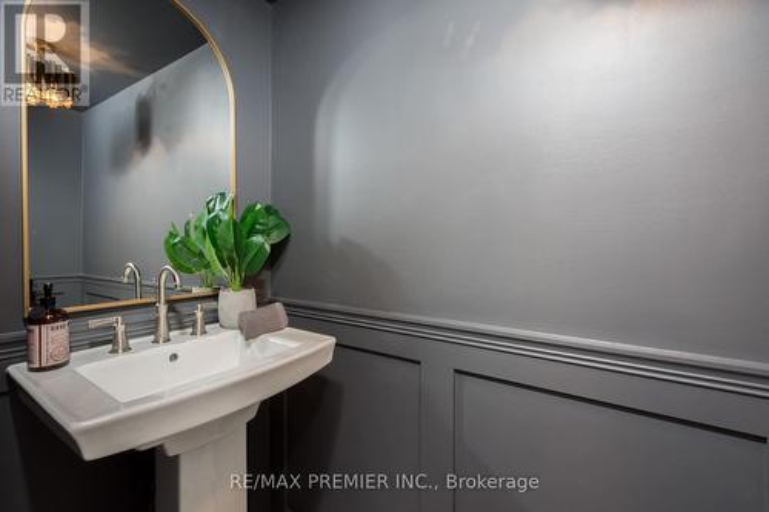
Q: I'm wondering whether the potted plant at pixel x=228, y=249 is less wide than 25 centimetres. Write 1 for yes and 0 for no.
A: 0
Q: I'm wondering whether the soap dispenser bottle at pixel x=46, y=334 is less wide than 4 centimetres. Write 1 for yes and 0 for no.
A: 0
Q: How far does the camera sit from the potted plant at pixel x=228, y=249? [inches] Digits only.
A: 48.3
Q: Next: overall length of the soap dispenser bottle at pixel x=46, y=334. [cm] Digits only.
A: 18.7
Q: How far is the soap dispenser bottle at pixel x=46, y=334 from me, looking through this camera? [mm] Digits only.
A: 931
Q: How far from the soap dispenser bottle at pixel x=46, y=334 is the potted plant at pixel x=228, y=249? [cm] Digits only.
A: 44.6
